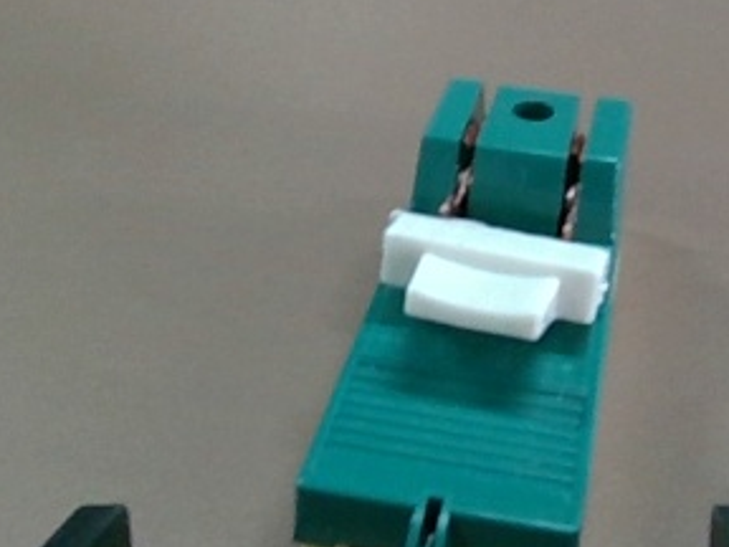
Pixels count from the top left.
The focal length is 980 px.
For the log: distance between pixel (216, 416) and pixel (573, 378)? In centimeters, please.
Around 7 cm, point to point.
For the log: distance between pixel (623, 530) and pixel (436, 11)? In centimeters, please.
Around 23 cm, point to point.
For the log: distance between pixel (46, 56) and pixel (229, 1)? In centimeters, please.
Around 7 cm, point to point.
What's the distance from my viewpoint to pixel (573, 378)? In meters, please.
The depth is 0.16 m.
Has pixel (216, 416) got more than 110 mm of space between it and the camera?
Yes.
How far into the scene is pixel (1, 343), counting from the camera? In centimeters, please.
The camera is 22 cm from pixel (1, 343).
